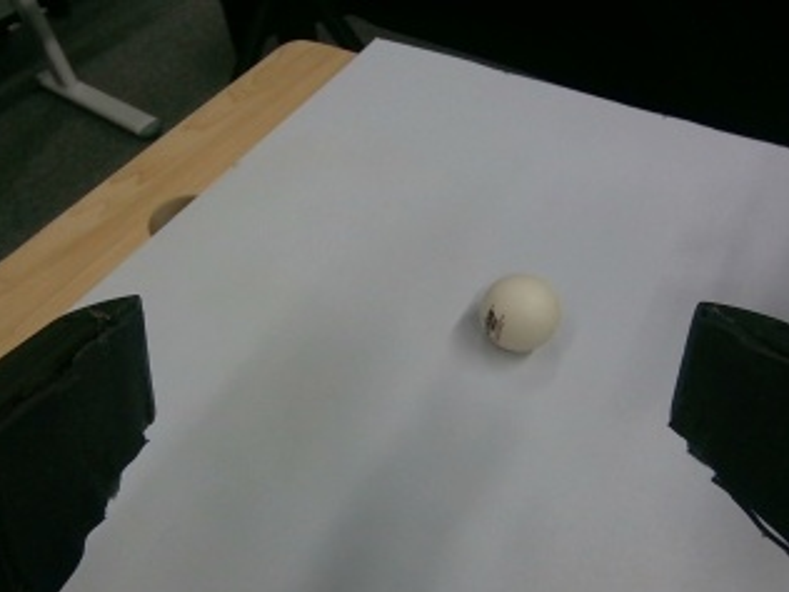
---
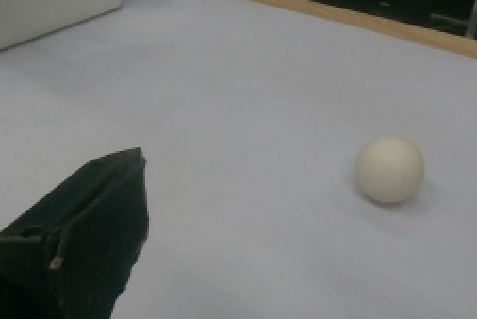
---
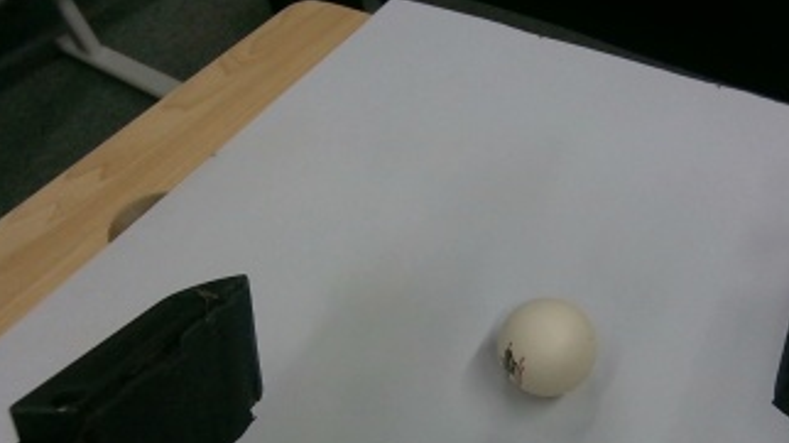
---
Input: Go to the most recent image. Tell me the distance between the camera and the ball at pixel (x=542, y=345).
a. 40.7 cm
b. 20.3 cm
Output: b.
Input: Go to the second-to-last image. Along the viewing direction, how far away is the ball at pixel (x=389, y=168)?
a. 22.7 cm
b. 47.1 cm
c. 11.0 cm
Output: a.
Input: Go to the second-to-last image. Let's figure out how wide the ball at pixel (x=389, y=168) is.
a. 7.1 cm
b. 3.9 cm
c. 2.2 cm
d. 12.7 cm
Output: b.
